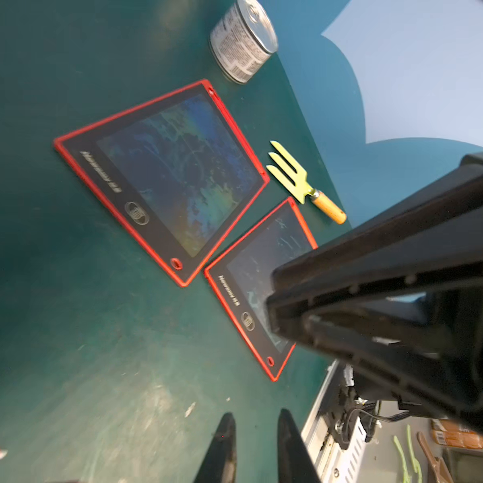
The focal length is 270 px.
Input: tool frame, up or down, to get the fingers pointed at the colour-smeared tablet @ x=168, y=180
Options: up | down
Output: up
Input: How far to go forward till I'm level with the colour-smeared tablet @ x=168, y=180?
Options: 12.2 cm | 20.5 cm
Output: 20.5 cm
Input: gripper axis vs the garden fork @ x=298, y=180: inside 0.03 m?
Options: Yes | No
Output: No
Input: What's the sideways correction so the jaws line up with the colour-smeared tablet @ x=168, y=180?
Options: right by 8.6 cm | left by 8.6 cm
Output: left by 8.6 cm
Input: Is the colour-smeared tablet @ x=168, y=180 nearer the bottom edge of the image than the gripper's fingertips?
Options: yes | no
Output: no
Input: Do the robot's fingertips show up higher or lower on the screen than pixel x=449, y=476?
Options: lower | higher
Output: higher
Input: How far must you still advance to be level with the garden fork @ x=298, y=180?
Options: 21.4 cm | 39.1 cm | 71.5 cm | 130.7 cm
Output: 39.1 cm
